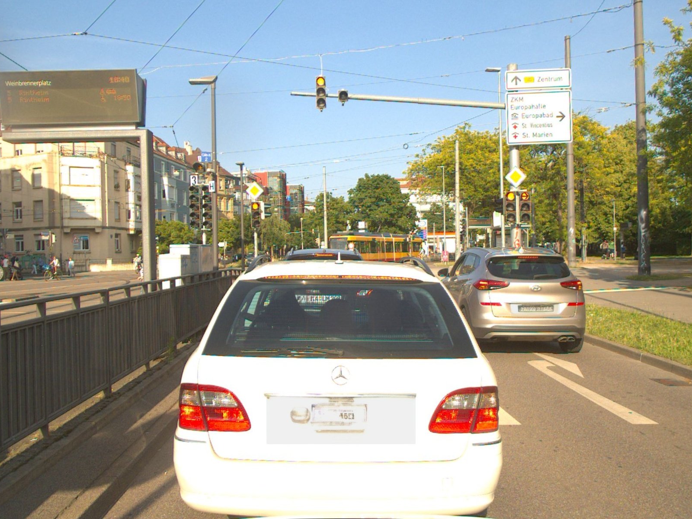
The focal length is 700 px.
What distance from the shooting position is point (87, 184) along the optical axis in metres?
73.9

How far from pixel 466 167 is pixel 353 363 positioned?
65549 mm

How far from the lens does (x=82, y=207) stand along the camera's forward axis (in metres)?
73.6

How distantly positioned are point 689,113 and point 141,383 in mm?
25190

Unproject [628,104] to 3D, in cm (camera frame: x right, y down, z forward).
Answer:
(1214, -636, 3003)

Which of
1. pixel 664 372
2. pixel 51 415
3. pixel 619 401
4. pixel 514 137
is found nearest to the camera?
pixel 51 415

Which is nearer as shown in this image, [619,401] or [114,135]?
[619,401]

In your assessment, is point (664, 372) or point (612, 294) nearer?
point (664, 372)

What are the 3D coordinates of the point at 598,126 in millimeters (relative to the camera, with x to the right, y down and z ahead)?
(18913, -9496, 52349)

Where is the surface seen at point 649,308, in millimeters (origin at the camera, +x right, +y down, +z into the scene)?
(6937, 1065, 16015)

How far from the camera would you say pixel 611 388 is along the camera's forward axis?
821 cm

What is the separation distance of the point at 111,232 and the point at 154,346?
72486 mm

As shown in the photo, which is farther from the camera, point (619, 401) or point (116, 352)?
point (619, 401)

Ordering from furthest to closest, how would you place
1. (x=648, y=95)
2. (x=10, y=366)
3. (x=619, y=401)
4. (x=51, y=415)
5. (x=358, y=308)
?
(x=648, y=95)
(x=619, y=401)
(x=51, y=415)
(x=10, y=366)
(x=358, y=308)

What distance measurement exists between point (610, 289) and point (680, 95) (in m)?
7.61

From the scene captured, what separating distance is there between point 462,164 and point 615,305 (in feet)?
171

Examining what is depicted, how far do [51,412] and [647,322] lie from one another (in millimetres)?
11524

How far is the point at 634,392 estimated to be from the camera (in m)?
8.00

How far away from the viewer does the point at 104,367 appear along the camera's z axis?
6199 mm

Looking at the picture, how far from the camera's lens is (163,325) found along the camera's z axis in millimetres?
8485

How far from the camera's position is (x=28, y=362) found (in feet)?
15.2

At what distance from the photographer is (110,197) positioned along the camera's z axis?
76.6 m

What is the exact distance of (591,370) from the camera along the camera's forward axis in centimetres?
944
